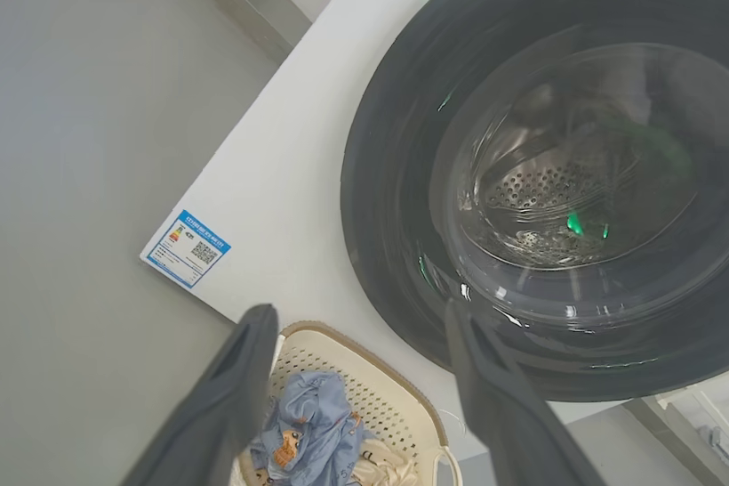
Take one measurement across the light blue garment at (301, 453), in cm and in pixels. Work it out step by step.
True span ~ 11.3 cm
Edges: (270, 476), (355, 416)
Span in the image = sqrt((355 - 270)**2 + (476 - 416)**2) = 104 px
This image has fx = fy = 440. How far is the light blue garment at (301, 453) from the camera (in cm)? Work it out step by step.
Distance = focal length * true span / span in the image = 440 * 11.3 / 104 = 47.8 cm
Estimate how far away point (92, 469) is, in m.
0.406
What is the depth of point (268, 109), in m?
0.406
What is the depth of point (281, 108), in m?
0.404
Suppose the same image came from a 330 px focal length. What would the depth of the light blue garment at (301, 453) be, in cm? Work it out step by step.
Distance = focal length * true span / span in the image = 330 * 11.3 / 104 = 35.9 cm
